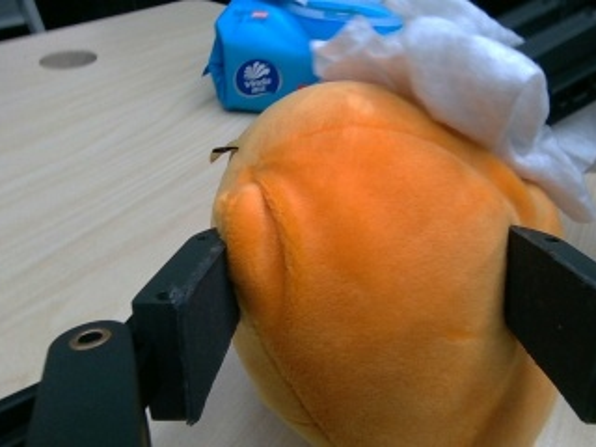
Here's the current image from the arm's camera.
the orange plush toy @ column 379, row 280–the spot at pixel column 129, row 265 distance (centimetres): 17.0
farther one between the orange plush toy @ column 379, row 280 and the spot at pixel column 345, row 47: spot at pixel column 345, row 47
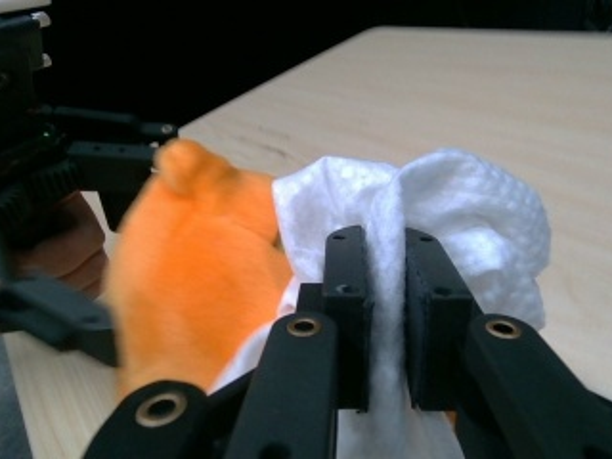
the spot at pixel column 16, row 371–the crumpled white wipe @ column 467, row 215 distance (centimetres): 29.9
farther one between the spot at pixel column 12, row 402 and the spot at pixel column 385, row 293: spot at pixel column 12, row 402
